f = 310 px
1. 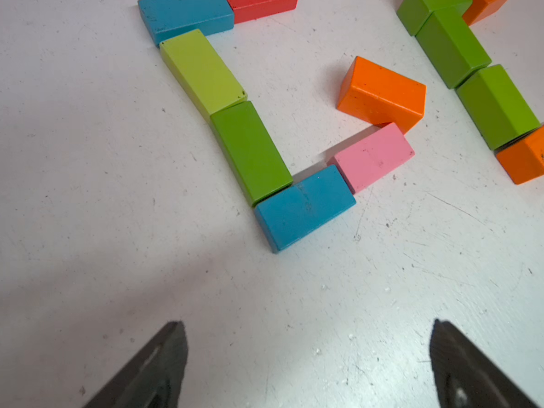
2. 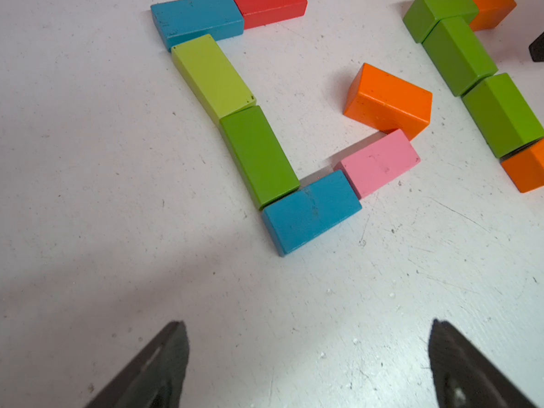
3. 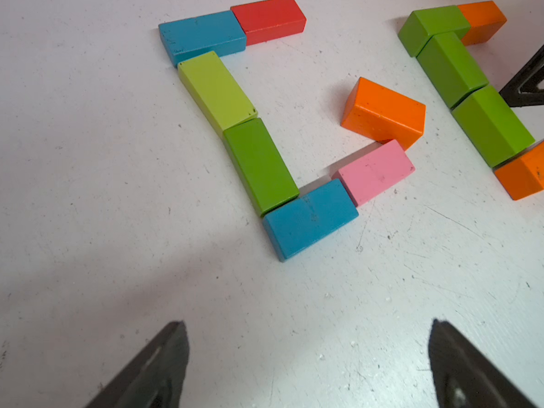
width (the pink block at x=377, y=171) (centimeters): 2.9
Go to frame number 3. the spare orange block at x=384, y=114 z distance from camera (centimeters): 23.6
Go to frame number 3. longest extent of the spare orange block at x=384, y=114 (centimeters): 6.4
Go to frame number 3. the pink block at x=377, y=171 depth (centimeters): 23.0
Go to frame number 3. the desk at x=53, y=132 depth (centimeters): 19.6
